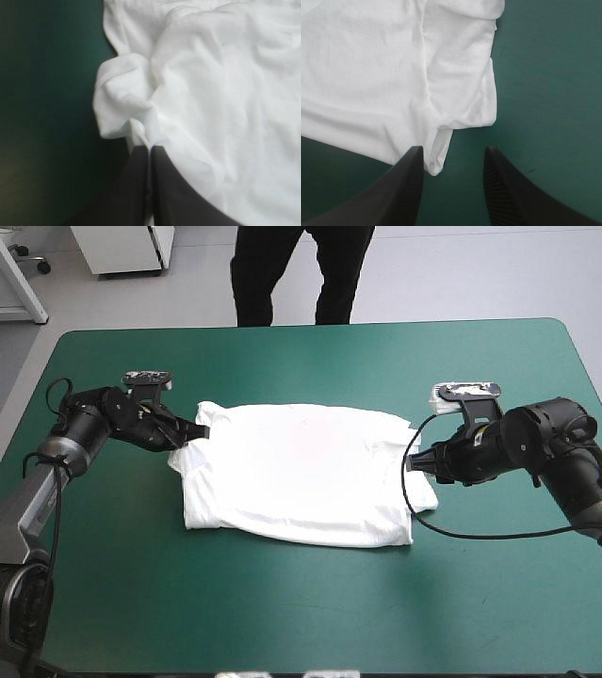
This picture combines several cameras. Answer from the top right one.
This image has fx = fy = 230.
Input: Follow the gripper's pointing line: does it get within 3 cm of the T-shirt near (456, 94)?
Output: yes
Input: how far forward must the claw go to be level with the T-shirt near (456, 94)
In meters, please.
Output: The T-shirt near (456, 94): 0.163 m.
